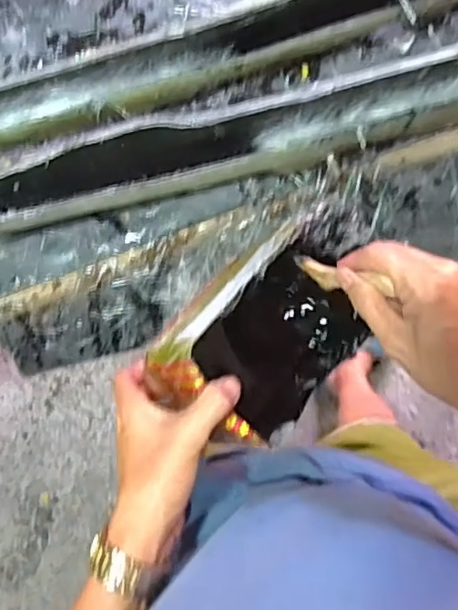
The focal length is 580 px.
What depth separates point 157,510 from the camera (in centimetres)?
38.6

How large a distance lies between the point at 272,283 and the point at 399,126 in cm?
17.9

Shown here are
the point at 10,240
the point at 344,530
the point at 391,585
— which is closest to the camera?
the point at 391,585

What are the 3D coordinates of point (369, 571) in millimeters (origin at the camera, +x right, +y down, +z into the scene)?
(77, 150, 376)

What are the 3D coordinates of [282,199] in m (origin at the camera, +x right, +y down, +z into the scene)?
(0.052, -0.109, 0.588)

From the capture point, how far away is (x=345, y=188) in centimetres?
59.5

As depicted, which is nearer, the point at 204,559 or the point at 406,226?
the point at 204,559

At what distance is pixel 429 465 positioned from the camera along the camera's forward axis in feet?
2.42

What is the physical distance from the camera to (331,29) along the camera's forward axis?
0.52 metres

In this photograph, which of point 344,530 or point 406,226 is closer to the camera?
point 344,530

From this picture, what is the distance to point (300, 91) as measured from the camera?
1.551 feet

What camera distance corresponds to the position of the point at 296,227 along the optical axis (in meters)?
0.46

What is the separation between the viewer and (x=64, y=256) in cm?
58.0

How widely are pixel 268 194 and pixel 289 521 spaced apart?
31.0 centimetres

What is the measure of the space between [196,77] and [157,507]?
0.37 m

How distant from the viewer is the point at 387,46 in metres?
0.58

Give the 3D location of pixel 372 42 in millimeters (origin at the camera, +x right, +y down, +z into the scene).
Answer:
(143, -268, 582)

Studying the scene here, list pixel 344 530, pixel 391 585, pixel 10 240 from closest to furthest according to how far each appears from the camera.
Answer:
pixel 391 585 < pixel 344 530 < pixel 10 240

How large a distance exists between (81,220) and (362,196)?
11.27 inches

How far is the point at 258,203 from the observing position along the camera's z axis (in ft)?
1.97

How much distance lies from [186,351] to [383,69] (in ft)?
0.90

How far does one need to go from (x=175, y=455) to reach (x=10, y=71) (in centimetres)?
44.4

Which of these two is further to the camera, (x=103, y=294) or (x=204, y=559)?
(x=103, y=294)
